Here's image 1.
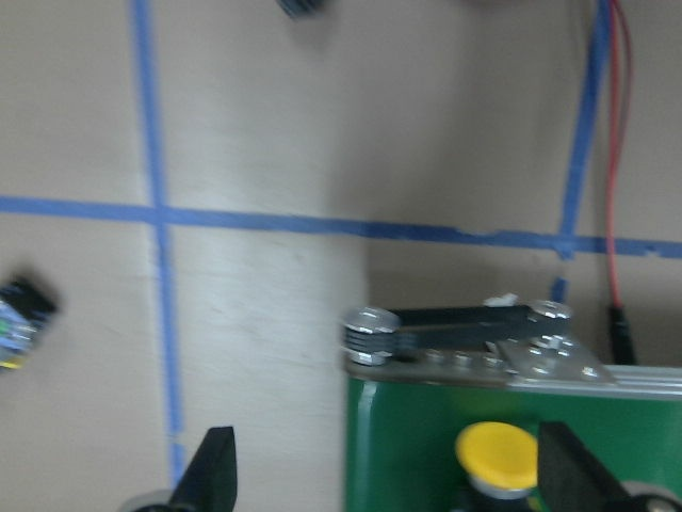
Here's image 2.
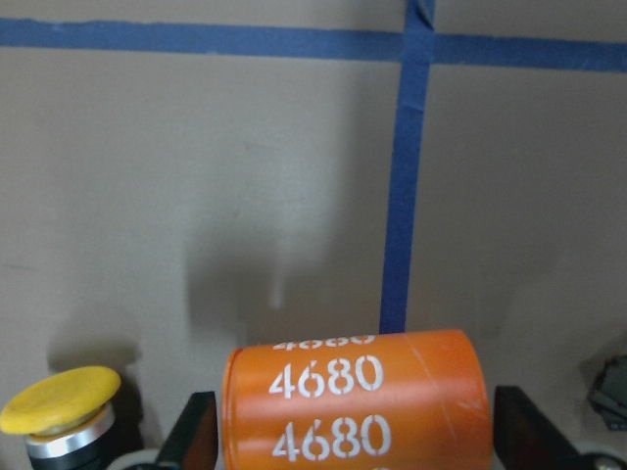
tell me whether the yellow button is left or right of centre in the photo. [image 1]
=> right
